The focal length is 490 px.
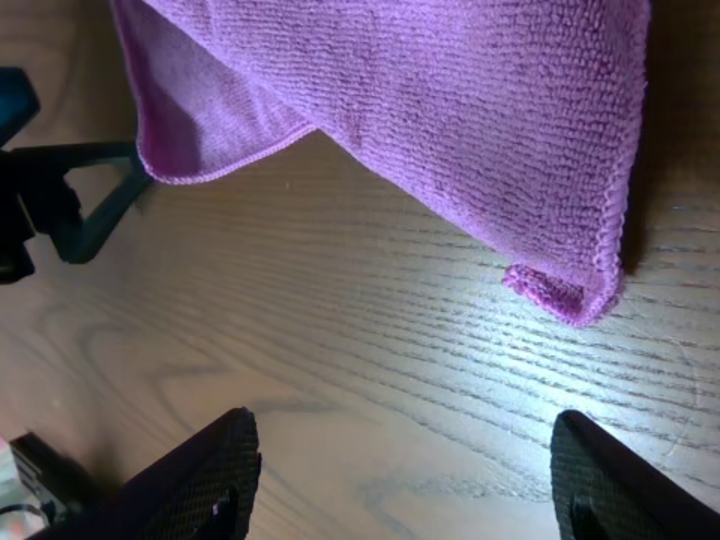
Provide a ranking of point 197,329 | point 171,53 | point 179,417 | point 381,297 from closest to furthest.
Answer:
point 381,297, point 171,53, point 197,329, point 179,417

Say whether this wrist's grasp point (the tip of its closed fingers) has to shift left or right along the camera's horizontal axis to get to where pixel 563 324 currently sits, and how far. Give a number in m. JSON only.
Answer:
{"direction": "right", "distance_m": 0.057}

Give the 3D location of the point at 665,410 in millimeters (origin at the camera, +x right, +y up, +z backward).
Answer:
(91, -42, -137)

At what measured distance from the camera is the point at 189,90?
234mm

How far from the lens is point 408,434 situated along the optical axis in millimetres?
207

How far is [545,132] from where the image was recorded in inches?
4.72

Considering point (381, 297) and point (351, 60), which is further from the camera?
point (381, 297)

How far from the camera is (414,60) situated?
140mm

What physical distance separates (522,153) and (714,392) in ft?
0.28

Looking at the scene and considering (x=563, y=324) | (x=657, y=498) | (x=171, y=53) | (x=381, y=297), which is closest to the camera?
(x=657, y=498)

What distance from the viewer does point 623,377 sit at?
0.14 metres

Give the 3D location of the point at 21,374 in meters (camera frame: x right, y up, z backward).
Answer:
(-0.366, -0.113, -0.558)

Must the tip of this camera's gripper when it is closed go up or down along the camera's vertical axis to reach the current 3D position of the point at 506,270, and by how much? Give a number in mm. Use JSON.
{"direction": "up", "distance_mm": 34}

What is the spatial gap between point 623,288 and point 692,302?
0.70 inches

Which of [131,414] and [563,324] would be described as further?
[131,414]

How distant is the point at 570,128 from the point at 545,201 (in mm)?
19

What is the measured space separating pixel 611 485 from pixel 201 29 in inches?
7.37

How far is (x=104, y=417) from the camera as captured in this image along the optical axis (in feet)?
1.43

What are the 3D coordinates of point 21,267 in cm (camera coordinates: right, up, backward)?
(-17.4, 0.1, -26.5)

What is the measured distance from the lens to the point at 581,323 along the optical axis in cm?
13.0

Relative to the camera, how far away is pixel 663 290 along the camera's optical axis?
5.07 inches

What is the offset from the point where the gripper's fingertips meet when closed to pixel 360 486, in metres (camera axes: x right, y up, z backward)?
(-0.007, -0.071, -0.143)

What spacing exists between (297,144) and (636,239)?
0.13 meters

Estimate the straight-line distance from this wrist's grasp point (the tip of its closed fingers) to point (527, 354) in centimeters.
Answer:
8.3

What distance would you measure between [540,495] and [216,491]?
13.7cm

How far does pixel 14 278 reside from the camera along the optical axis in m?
0.26

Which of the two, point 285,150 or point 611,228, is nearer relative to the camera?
point 611,228
